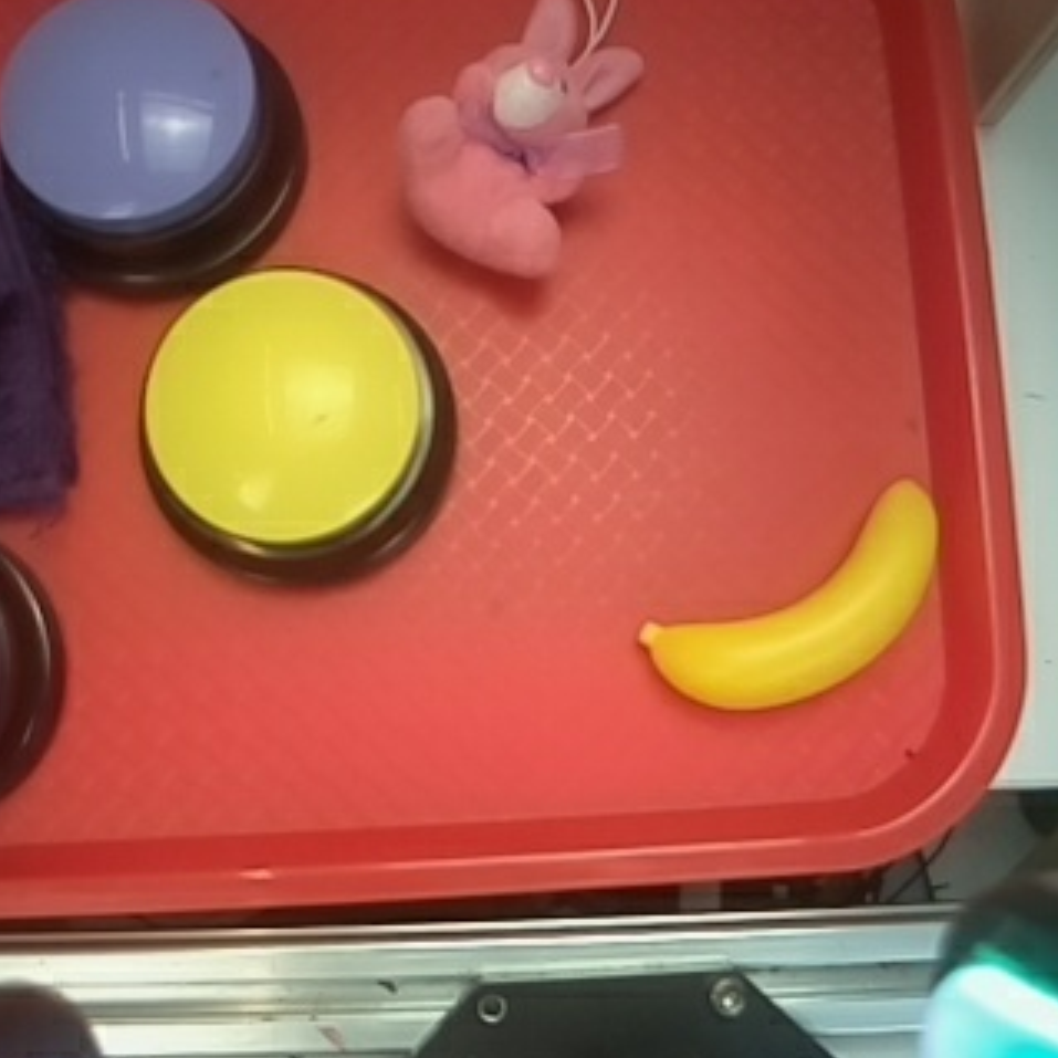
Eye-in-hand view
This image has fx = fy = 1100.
Moving the pink plush bunny toward the yellow button @ <286, 406>: up or down, as seen in the picture?
A) up
B) down
Answer: B
Does the red tray @ <757, 339> need to move down or up in the image so that it reaches the pink plush bunny?
A) up
B) down
Answer: A
Would you say the yellow button @ <286, 406> is narrower than 10 centimeters?
A) Yes
B) No
Answer: A
In terms of the image's left and right, which way does the yellow button @ <286, 406> go to reach the red tray @ <757, 339>?
A) left
B) right
Answer: B
How should the pink plush bunny @ <499, 147> be displaced, using the camera's left/right, up/down and forward/back directions, so that it sits where the blue-topped button @ <131, 87> is?
A) right 10 centimeters, up 2 centimeters, back 1 centimeter
B) left 10 centimeters, up 2 centimeters, back 1 centimeter
Answer: B
